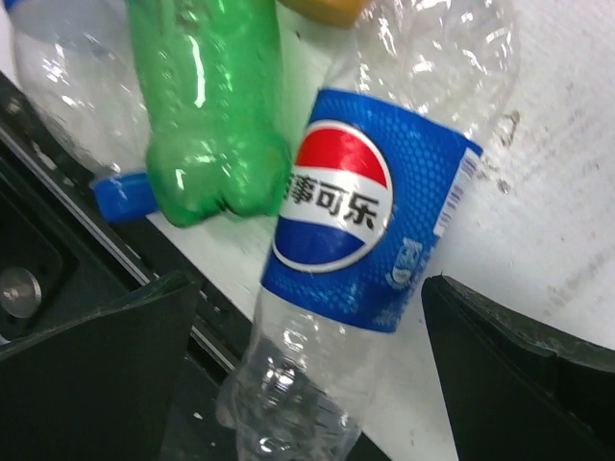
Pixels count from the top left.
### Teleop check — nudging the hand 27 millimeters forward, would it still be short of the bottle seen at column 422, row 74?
yes

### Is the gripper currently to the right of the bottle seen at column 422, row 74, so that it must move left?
no

